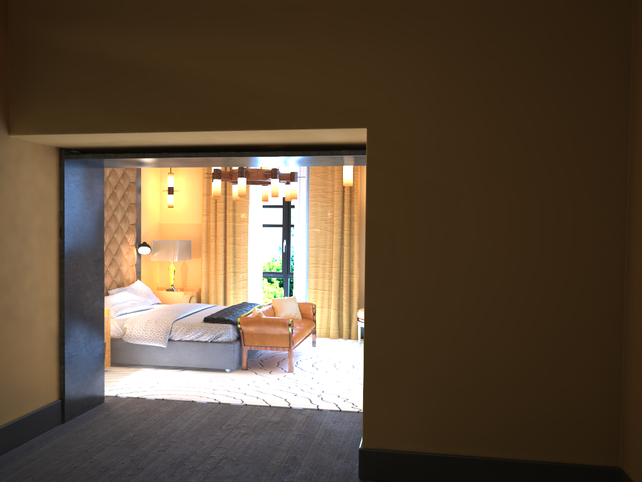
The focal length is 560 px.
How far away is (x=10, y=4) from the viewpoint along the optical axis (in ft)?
12.6

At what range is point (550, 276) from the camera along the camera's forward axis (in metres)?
3.29

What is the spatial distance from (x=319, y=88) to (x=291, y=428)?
2.60 meters

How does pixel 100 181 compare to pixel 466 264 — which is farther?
pixel 100 181

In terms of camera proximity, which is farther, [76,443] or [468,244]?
[76,443]

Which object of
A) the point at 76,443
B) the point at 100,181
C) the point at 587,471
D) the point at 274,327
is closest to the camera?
the point at 587,471

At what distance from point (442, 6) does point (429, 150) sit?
0.86 meters

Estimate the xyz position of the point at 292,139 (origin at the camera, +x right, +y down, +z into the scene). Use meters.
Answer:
(-0.20, -0.79, 3.86)

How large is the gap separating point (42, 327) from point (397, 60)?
127 inches

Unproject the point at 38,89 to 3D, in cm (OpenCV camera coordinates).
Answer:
(-194, -112, 381)

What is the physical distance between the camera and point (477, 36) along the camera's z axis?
3323 mm

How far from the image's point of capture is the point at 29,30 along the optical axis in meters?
3.81

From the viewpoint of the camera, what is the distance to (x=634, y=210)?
3.11m

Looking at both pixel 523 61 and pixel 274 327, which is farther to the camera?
pixel 274 327

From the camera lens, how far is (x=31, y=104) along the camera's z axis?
3.83 meters

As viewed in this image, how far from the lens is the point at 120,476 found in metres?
3.50

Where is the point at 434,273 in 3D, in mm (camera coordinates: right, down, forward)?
(697, 126, 3404)

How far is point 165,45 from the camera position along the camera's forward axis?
3650 millimetres

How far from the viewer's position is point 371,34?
11.2 feet

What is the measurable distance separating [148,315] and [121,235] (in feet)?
5.11

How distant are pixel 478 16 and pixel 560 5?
1.52ft

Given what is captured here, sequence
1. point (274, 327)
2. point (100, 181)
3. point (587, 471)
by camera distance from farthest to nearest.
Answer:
point (274, 327) → point (100, 181) → point (587, 471)

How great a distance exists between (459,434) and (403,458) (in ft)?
1.24
